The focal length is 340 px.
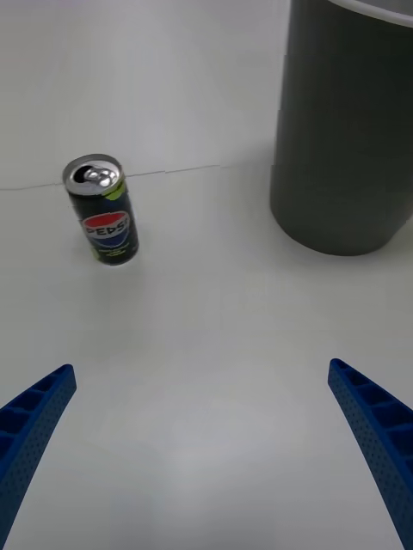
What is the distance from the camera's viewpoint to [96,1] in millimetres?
732

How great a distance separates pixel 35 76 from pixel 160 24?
28.7 centimetres

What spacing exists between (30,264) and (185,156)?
0.245 metres

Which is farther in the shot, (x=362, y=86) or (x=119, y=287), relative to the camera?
(x=119, y=287)

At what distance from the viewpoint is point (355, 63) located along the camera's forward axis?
8.47 inches

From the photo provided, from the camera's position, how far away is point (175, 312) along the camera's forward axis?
13.31 inches

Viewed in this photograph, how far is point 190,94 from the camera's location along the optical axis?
0.552 metres

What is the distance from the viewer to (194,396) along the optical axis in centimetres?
29.5

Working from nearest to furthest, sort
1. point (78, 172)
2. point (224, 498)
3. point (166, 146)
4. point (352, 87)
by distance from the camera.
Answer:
point (352, 87) → point (224, 498) → point (78, 172) → point (166, 146)

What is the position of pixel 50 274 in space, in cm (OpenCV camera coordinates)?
(-16.4, -0.2, 35.6)

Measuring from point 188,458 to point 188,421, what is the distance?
0.092 feet

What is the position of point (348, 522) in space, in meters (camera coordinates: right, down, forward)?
(0.107, 0.184, 0.250)

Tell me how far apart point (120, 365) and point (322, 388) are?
18.4cm

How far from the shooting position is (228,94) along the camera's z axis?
1.819 feet

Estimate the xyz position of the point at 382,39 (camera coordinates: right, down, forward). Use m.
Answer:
(0.104, -0.139, 0.196)

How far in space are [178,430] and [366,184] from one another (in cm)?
26.3

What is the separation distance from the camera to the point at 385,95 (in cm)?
22.1

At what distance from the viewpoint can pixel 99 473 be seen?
0.261 metres

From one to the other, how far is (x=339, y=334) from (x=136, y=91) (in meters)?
0.489

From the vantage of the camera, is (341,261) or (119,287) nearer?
(119,287)

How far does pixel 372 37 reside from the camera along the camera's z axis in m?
0.198

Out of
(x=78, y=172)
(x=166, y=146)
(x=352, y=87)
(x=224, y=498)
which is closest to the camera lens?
(x=352, y=87)

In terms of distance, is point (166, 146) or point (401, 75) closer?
point (401, 75)
